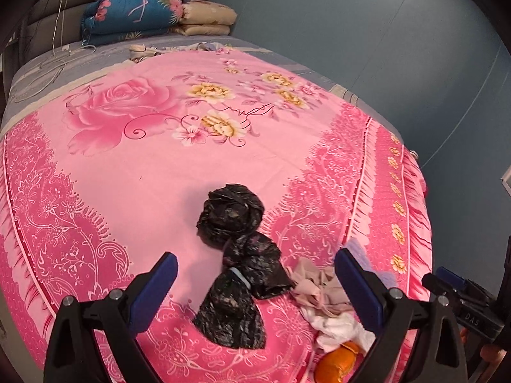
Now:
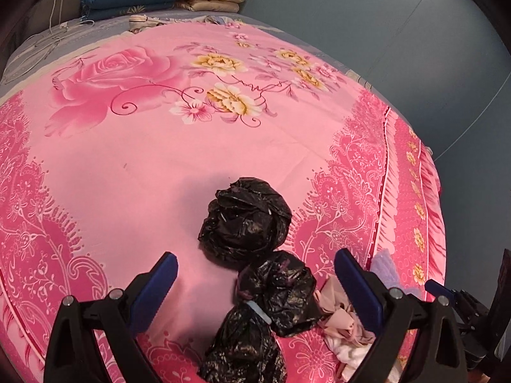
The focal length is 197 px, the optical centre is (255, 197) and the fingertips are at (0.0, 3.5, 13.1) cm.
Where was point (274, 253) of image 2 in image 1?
[249, 232]
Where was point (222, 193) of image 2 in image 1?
[212, 192]
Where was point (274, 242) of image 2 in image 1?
[250, 226]
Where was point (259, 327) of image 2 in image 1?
[238, 285]
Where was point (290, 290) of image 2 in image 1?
[261, 257]
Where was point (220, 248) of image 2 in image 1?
[211, 230]
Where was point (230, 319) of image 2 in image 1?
[217, 277]
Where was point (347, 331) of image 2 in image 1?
[314, 298]
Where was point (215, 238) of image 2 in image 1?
[207, 224]
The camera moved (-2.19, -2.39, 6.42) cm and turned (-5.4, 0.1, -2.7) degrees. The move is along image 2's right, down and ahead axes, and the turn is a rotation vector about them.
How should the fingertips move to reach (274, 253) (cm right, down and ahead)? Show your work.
Match in image 1: (249, 232)
Lens distortion: small
Without the rotation = (249, 232) rotated by (5.4, -0.1, 2.7) degrees = (248, 213)
Disparity in y = 213 - 253 = -40 px
Pixels from centre = 213 - 197 = 16 px
Depth = (focal length * move down - pixels from centre * move ahead) / disparity = (197 * (-2.39) - 16 * 6.42) / (-40) = (-470.83 - 102.72) / (-40) = -573.55 / (-40) = 14.3 cm
Right of the camera = (x - centre x) * depth / focal length = (274 - 255) * 14.3 / 197 = 1.4 cm
Down from the camera = (y - centre y) * depth / focal length = (253 - 197) * 14.3 / 197 = 4.1 cm
From the fingertips = (right, down, depth) - fingertips = (1.4, 4.1, 14.3) - (0.0, 3.5, 13.1) = (1.4, 0.6, 1.2) cm
Between the fingers? maybe
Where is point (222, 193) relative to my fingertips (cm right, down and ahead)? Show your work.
Match in image 1: (212, 192)
Lens distortion: small
Without the rotation = (212, 192) rotated by (5.4, -0.1, 2.7) degrees = (212, 171)
Disparity in y = 171 - 193 = -22 px
Pixels from centre = 171 - 197 = -26 px
Depth = (focal length * move down - pixels from centre * move ahead) / disparity = (197 * (-2.39) - (-26) * 6.42) / (-22) = (-470.83 - (-166.92)) / (-22) = -303.91 / (-22) = 13.8 cm
Right of the camera = (x - centre x) * depth / focal length = (222 - 255) * 13.8 / 197 = -2.3 cm
Down from the camera = (y - centre y) * depth / focal length = (193 - 197) * 13.8 / 197 = -0.3 cm
From the fingertips = (right, down, depth) - fingertips = (-2.3, -0.3, 13.8) - (0.0, 3.5, 13.1) = (-2.3, -3.8, 0.7) cm
Between the fingers? no
